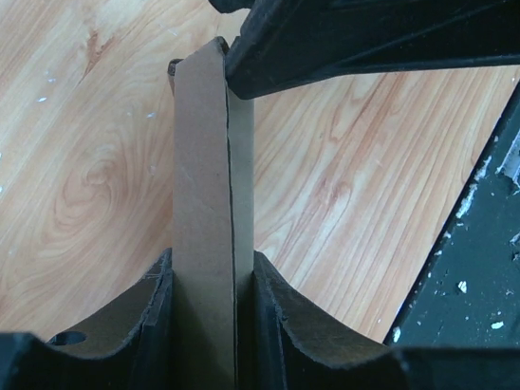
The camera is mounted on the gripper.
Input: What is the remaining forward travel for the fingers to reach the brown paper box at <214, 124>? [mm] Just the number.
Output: 11
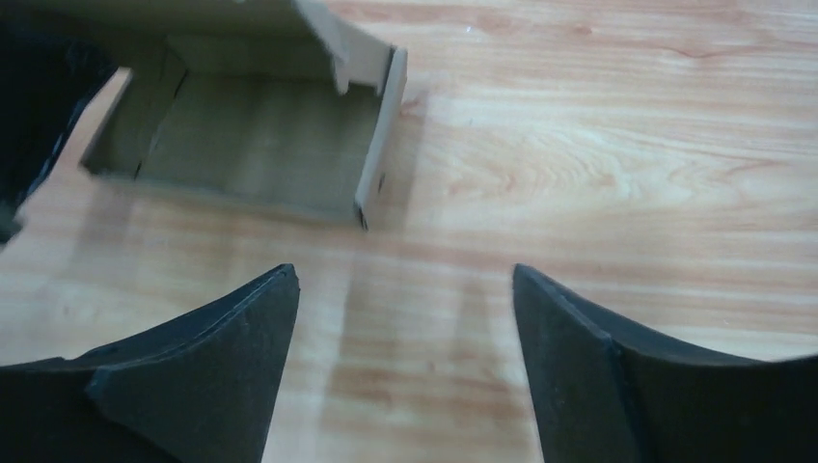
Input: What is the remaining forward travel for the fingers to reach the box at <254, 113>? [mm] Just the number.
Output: 101
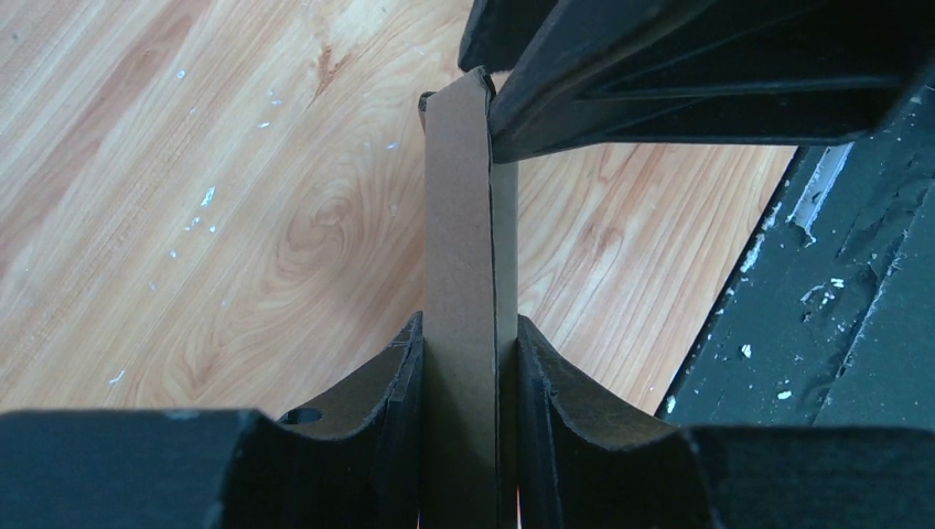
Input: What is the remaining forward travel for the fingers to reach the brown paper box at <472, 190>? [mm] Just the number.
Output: 6
